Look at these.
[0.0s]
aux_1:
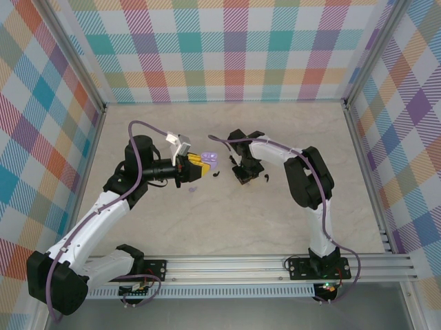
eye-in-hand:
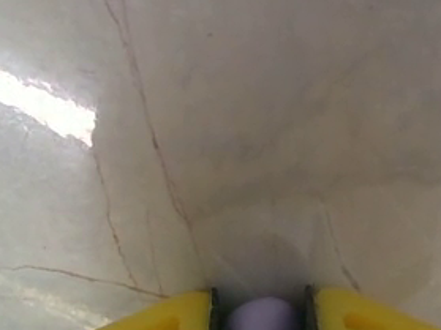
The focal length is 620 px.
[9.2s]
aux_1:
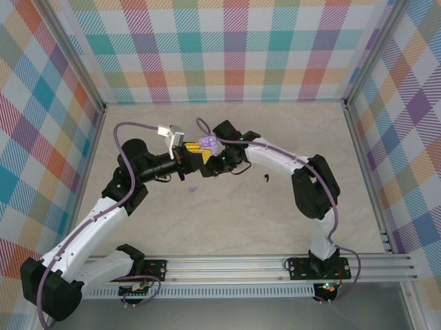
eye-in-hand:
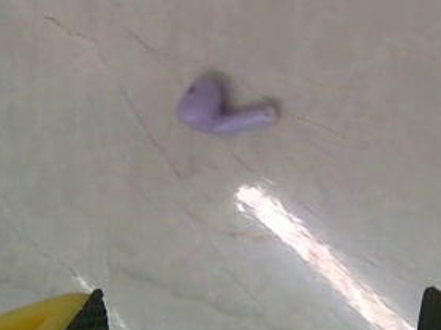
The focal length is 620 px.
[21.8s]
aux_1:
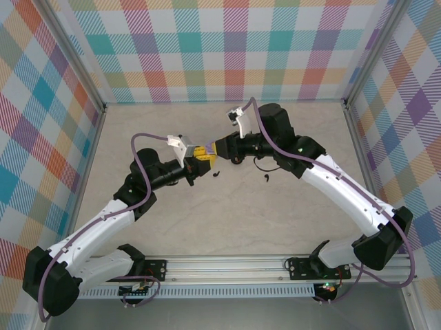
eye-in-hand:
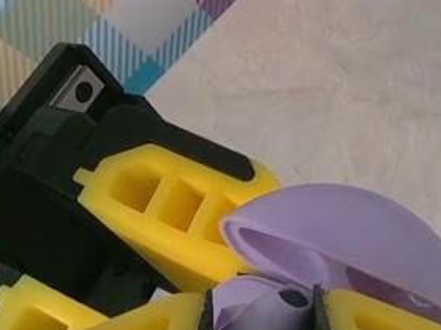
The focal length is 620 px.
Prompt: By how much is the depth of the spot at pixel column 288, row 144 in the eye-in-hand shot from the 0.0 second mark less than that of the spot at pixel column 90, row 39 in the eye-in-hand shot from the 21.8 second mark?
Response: 25 in.

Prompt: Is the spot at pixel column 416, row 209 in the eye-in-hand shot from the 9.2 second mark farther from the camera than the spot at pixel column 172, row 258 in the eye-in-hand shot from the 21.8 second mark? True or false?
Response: True.

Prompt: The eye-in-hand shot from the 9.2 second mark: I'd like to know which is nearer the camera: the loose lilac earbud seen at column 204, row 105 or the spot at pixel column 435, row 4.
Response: The spot at pixel column 435, row 4.

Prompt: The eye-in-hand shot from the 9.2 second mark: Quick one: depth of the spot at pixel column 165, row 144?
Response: 9 in.

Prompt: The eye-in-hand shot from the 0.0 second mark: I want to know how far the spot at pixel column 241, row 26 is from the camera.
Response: 3 in.

